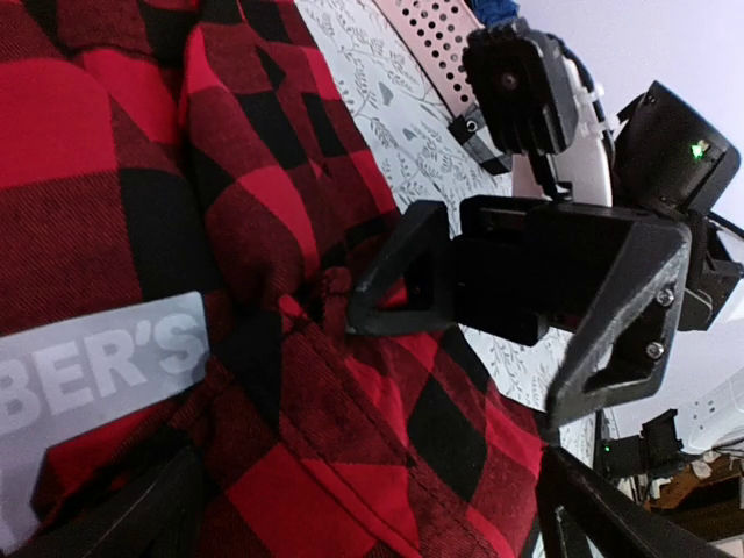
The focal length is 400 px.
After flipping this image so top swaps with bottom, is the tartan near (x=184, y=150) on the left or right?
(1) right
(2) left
2
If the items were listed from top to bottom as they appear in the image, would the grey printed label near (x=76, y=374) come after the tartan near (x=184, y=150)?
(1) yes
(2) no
1
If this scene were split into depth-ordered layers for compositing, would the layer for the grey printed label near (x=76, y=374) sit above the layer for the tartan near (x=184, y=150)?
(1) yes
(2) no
1
